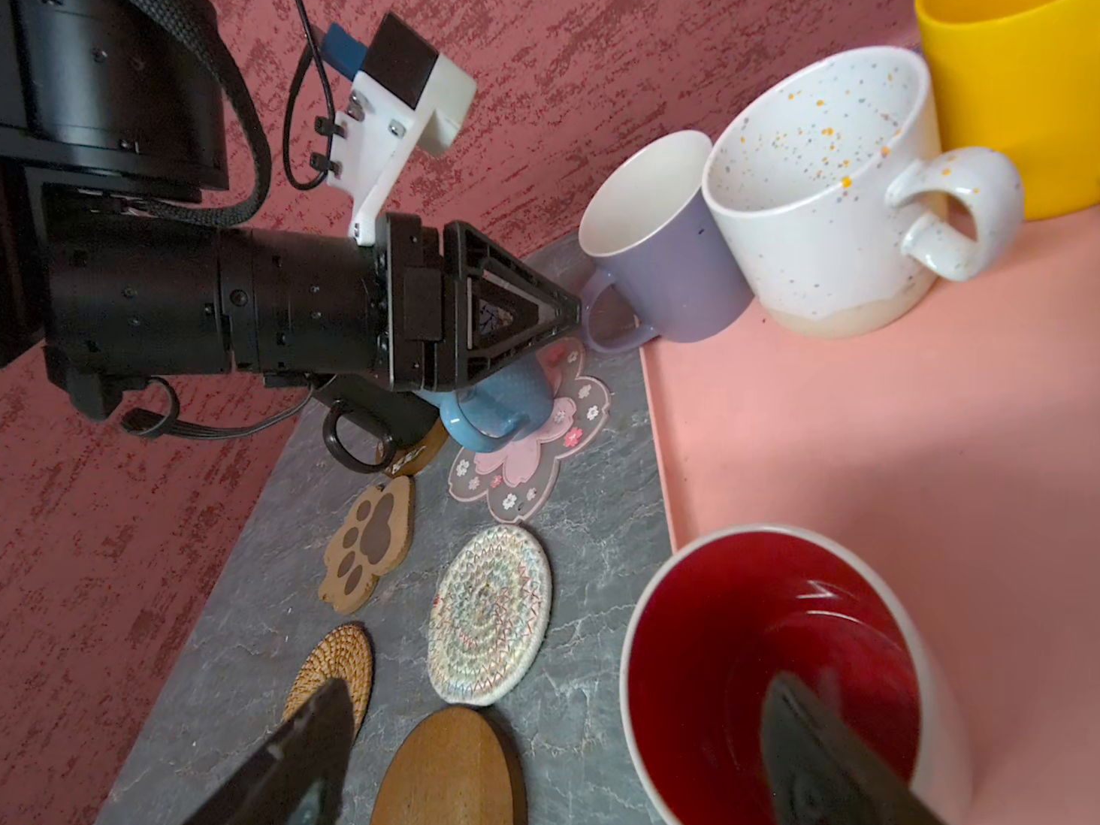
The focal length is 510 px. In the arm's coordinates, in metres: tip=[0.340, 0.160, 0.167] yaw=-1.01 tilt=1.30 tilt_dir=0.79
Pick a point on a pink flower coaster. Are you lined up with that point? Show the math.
Pink flower coaster: at (512, 475)
Spot straight below the gripper: (814, 809)
Offset right in the picture ~ -0.146 m
Offset up in the picture ~ 0.202 m
Picture right, in the arm's axes = (cos(yaw), sin(yaw)) = (cos(-1.01), sin(-1.01)) = (0.532, -0.847)
Picture up, in the arm's axes = (-sin(yaw), cos(yaw)) = (0.847, 0.532)
Move = offset right * picture right + offset up * picture up = -0.146 * (0.532, -0.847) + 0.202 * (0.847, 0.532) = (0.093, 0.231) m
Goal = tip + move = (0.340, 0.160) + (0.093, 0.231) = (0.433, 0.391) m
Distance to move = sqrt(0.093**2 + 0.231**2) = 0.249 m
Lined up (within 0.02 m)? 0.249 >= 0.02, so no
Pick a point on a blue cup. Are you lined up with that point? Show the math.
Blue cup: at (492, 412)
Spot straight below the gripper: (814, 809)
Offset right in the picture ~ -0.124 m
Offset up in the picture ~ 0.215 m
Picture right, in the arm's axes = (cos(yaw), sin(yaw)) = (cos(-1.01), sin(-1.01)) = (0.532, -0.847)
Picture up, in the arm's axes = (-sin(yaw), cos(yaw)) = (0.847, 0.532)
Move = offset right * picture right + offset up * picture up = -0.124 * (0.532, -0.847) + 0.215 * (0.847, 0.532) = (0.116, 0.219) m
Goal = tip + move = (0.340, 0.160) + (0.116, 0.219) = (0.456, 0.379) m
Distance to move = sqrt(0.116**2 + 0.219**2) = 0.248 m
Lined up (within 0.02 m)? 0.248 >= 0.02, so no
